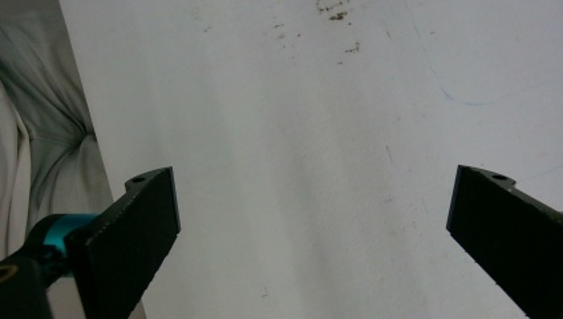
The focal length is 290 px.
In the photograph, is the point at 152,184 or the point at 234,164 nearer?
the point at 152,184

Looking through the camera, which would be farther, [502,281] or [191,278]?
[191,278]

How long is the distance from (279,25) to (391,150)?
0.15 metres

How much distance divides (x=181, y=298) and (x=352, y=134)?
199 mm

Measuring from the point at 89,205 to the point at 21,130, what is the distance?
115 mm

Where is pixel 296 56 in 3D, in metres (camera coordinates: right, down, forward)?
(0.014, -0.091, 0.255)

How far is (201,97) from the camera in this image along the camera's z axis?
25.3 centimetres

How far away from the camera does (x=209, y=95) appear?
0.25 meters

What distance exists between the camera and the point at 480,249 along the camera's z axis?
8.5 centimetres

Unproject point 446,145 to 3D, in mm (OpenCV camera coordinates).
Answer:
(142, -12, 246)

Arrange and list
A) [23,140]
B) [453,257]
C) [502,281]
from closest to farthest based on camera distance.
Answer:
[502,281]
[453,257]
[23,140]

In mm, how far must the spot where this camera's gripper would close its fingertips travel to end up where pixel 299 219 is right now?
137

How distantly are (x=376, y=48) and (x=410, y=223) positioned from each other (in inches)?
6.08

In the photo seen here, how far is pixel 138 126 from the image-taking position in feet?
0.83

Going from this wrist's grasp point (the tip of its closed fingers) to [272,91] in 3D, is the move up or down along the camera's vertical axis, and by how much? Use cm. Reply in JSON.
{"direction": "up", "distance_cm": 6.6}

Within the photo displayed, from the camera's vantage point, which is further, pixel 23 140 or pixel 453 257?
pixel 23 140

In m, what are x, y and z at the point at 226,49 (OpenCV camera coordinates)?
(-0.049, -0.097, 0.256)

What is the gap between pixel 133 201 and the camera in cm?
7.3

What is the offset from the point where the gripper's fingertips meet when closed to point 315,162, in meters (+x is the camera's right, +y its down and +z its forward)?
(0.020, -0.003, 0.134)

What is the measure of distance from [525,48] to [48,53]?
533 millimetres

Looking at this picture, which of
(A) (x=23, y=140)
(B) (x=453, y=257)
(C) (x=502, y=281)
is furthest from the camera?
(A) (x=23, y=140)

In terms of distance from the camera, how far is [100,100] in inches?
10.02

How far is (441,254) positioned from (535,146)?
12.4 centimetres

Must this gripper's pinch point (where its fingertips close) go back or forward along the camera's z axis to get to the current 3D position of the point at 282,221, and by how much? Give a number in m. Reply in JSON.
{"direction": "forward", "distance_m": 0.130}

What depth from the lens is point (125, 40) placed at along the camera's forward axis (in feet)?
0.85

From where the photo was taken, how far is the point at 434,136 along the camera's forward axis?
0.810ft

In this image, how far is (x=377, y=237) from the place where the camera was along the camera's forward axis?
0.787 feet
